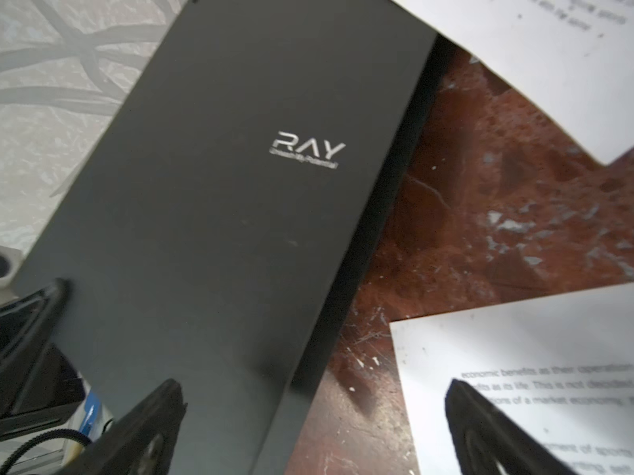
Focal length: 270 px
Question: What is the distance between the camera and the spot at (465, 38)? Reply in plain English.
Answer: The spot at (465, 38) lies at roughly 6.1 inches from the camera.

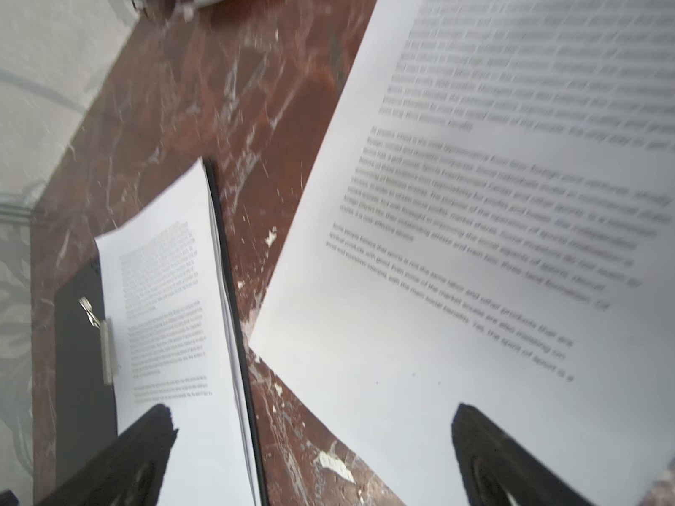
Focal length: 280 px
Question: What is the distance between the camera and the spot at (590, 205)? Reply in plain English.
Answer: The spot at (590, 205) lies at roughly 5.3 inches from the camera.

